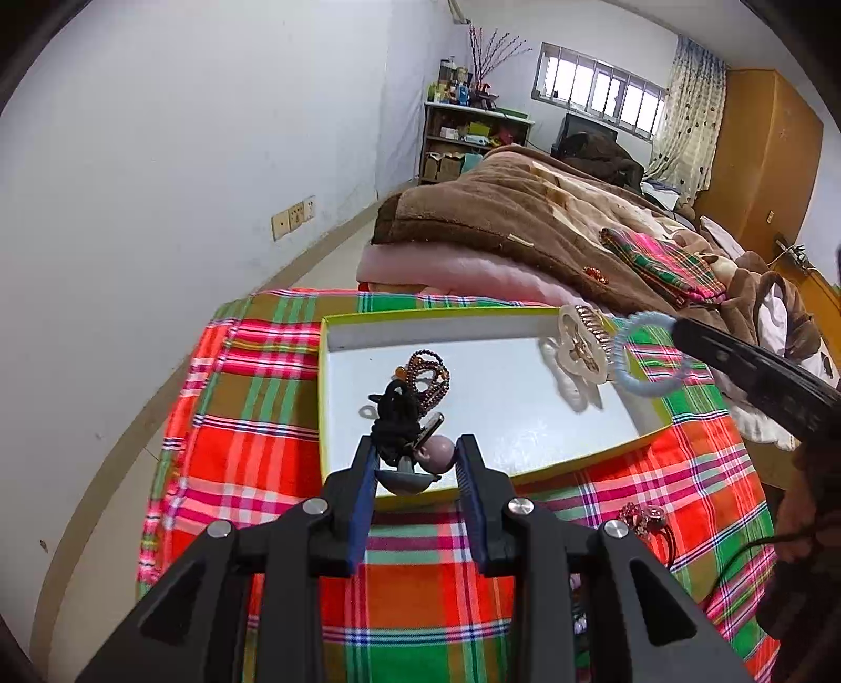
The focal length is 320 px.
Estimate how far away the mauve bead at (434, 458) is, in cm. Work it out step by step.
Actual size: about 1.4 cm
Opposite edges: (425, 470), (450, 440)
Size in pixels = sqrt((450 - 425)^2 + (470 - 440)^2) = 39 px
Depth = focal length * actual size / size in pixels = 320 * 1.4 / 39 = 11.5 cm
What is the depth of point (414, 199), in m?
0.463
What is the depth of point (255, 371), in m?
0.243
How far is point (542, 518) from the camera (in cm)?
7.1
